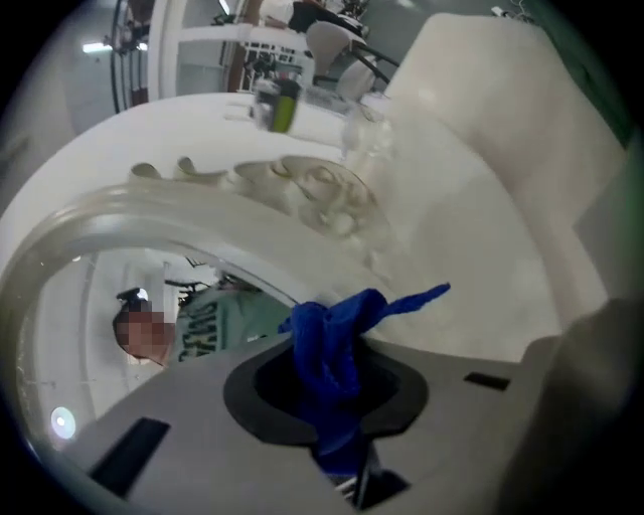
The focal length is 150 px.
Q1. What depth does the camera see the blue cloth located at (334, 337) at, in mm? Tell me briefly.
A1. Looks like 74 millimetres.

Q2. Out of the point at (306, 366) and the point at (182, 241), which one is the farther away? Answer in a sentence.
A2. The point at (182, 241) is deeper.

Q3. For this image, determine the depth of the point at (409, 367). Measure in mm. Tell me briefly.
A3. 55 millimetres, roughly.

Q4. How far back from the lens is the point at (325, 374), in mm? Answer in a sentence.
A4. I'd say 68 millimetres.

